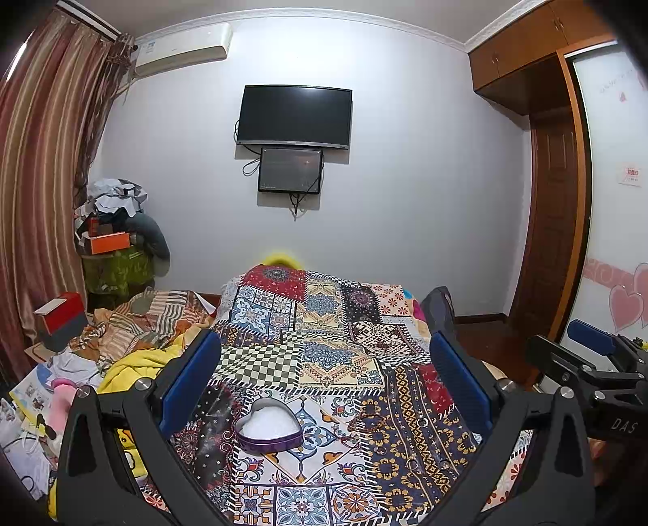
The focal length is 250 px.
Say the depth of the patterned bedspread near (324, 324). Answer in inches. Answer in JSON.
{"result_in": 31.5}
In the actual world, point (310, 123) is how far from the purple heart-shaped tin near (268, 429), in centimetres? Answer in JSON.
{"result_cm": 156.5}
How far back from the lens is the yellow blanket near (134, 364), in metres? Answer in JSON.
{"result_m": 0.411}
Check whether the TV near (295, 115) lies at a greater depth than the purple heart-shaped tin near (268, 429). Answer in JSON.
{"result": true}
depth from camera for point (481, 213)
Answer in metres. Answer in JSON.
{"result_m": 1.684}
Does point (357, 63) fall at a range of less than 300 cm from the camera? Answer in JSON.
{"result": true}
